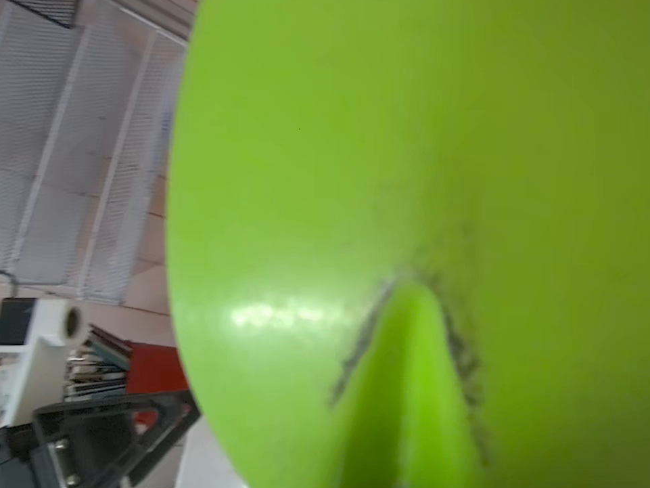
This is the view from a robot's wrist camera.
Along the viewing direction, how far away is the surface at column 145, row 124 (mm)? 624mm
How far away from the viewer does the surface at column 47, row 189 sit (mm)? 589mm
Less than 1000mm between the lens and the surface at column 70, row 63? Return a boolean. true
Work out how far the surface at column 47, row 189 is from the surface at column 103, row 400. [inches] 14.6in
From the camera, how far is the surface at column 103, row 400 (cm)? 30.4cm
